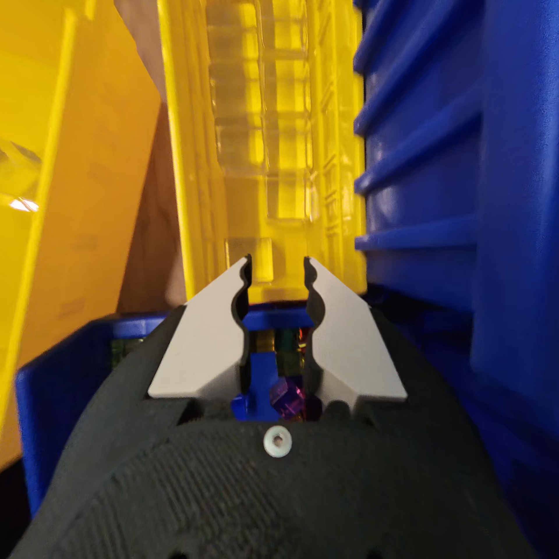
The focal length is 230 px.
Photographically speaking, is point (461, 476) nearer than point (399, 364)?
Yes

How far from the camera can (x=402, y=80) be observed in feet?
0.29

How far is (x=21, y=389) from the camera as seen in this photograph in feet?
0.41

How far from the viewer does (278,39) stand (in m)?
0.19

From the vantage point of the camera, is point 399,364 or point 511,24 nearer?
point 511,24

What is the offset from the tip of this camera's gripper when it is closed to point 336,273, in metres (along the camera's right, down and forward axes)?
(0.042, 0.010, 0.018)

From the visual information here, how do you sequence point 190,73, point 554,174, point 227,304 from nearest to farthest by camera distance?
point 554,174 → point 227,304 → point 190,73

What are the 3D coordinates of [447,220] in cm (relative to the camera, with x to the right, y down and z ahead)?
(5.0, -1.7, 6.9)

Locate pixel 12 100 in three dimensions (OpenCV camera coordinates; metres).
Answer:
(-0.227, -0.152, 0.199)

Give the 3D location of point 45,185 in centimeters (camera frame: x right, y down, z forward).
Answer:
(-11.5, -4.6, 11.5)

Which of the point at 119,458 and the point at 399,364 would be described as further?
the point at 399,364

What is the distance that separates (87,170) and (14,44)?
6.26 inches

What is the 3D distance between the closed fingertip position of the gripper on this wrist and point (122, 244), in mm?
141

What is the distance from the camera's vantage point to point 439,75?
0.07 m

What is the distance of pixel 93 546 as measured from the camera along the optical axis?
3.7 centimetres

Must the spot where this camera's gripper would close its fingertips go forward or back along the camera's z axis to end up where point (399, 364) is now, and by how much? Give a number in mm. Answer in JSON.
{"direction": "back", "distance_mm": 82}

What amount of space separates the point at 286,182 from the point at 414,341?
0.536ft

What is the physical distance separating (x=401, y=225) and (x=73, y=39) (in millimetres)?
175

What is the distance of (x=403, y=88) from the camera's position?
92 mm

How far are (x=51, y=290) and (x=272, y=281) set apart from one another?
15.5cm

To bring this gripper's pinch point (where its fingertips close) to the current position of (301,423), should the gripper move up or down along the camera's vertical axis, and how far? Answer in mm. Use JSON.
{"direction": "down", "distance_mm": 47}

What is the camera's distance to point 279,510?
0.134ft

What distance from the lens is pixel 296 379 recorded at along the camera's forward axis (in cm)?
23.1

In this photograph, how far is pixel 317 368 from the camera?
0.07 meters

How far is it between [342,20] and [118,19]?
13.0cm

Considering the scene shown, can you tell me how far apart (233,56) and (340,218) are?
16.5cm

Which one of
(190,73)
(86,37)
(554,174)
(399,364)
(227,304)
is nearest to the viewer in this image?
(554,174)
